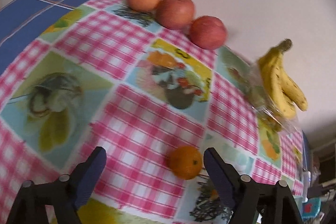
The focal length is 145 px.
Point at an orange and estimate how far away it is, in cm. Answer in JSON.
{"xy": [185, 162], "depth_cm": 13.0}
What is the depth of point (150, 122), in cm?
16.3
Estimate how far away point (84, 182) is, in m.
0.072
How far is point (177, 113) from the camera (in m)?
0.178
